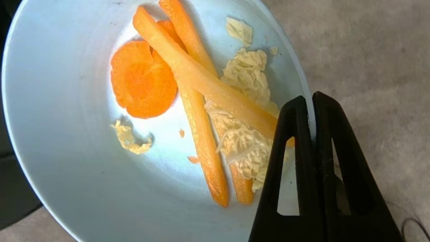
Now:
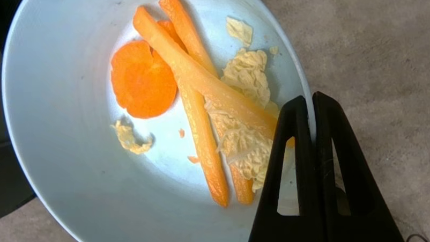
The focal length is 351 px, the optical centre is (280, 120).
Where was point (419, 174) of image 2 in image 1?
[412, 160]
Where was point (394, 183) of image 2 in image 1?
[389, 170]
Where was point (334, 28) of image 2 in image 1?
[330, 18]
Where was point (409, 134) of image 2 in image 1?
[404, 123]
